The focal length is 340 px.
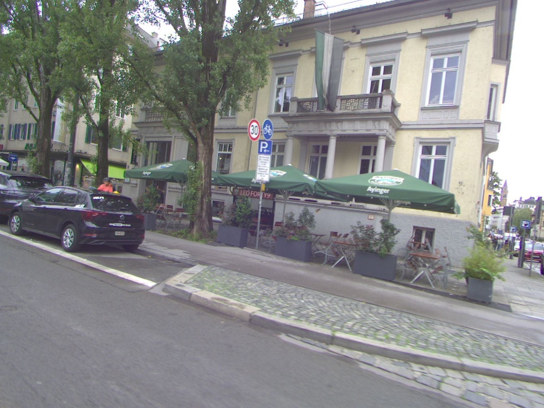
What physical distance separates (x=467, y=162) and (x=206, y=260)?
37.2ft

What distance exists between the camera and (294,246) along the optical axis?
9.66 m

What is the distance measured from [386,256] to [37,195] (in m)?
8.95

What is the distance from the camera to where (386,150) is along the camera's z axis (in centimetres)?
1526

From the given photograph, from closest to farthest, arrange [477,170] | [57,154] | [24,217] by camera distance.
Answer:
[24,217], [477,170], [57,154]

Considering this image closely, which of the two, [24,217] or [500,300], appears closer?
[500,300]

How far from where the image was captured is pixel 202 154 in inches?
491

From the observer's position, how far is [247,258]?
29.5 feet

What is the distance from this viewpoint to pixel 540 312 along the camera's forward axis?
6741 mm

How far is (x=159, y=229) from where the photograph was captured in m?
13.6

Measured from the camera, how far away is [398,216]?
14718 millimetres

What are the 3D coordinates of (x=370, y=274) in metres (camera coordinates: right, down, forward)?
(2.50, 1.74, 8.42)

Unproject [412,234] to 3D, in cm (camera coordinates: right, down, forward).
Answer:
(615, 128, 1437)

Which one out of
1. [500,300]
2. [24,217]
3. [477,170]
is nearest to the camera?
[500,300]

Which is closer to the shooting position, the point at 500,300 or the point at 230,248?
the point at 500,300

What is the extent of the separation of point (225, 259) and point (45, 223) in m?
4.35

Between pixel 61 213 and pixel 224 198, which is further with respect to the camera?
pixel 224 198

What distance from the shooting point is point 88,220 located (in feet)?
24.9

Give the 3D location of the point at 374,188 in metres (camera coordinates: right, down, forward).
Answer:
(2.62, -0.37, 8.53)

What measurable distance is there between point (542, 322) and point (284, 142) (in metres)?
14.4

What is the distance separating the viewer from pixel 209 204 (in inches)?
499

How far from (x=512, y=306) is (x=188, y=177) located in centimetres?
1052

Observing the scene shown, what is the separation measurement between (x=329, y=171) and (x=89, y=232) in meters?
10.3
